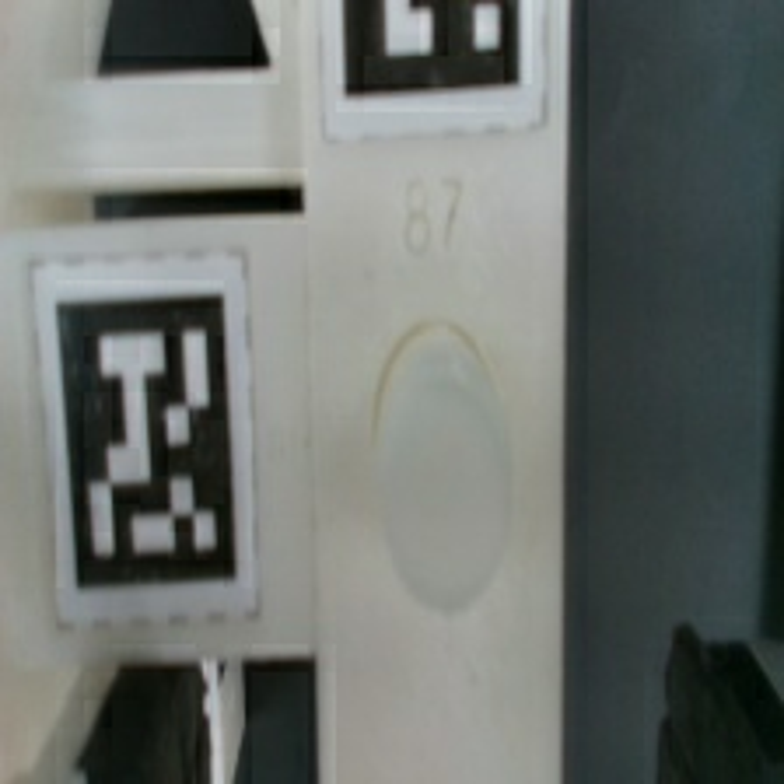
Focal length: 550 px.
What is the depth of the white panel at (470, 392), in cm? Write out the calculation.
Actual size: about 3.1 cm
Edge pixels: (313, 392), (561, 392)
Apparent size = 561 - 313 = 248 px
Distance from the camera = focal length * actual size / apparent size = 550 * 3.1 / 248 = 6.9 cm
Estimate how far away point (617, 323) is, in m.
0.168
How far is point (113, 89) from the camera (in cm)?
6.7
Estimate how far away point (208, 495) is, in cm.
6.9
